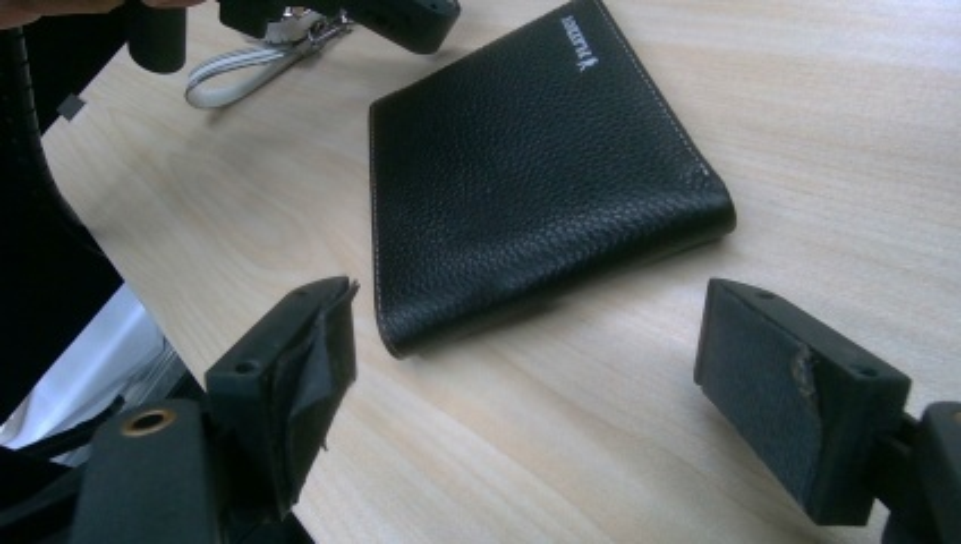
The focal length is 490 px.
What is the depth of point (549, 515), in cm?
12.0
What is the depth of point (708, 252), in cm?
13.2
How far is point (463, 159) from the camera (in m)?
0.164
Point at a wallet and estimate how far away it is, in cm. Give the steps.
Pixel: (545, 180)
Opposite edges: (372, 224), (669, 110)
Span in the image = sqrt((669 - 372)**2 + (224 - 110)**2) = 318 px
True span ~ 10.0 cm
Depth = focal length * true span / span in the image = 490 * 10.0 / 318 = 15.4 cm
